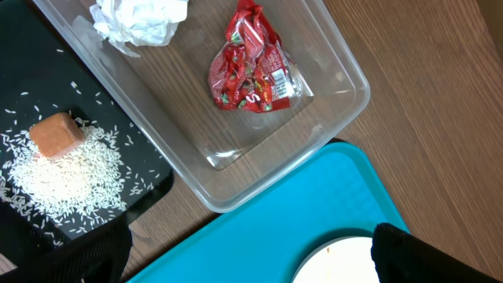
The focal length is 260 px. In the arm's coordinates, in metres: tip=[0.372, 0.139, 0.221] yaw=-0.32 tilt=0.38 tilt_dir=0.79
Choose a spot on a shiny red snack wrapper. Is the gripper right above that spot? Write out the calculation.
Shiny red snack wrapper: at (250, 81)
Where the gripper would land: (219, 148)
Offset right in the picture ≈ 0.033 m
Offset up in the picture ≈ 0.079 m
Picture right, in the arm's axes = (cos(yaw), sin(yaw)) = (cos(-0.32), sin(-0.32)) = (0.949, -0.315)
Picture up, in the arm's axes = (-sin(yaw), cos(yaw)) = (0.315, 0.949)
Move = offset right · picture right + offset up · picture up = 0.033 · (0.949, -0.315) + 0.079 · (0.315, 0.949) = (0.056, 0.065) m
Goal = tip + move = (0.372, 0.139) + (0.056, 0.065) = (0.428, 0.204) m
Length of the move = √(0.056² + 0.065²) = 0.086 m
Lined up (within 0.02 m)? 0.086 ≥ 0.02, so no
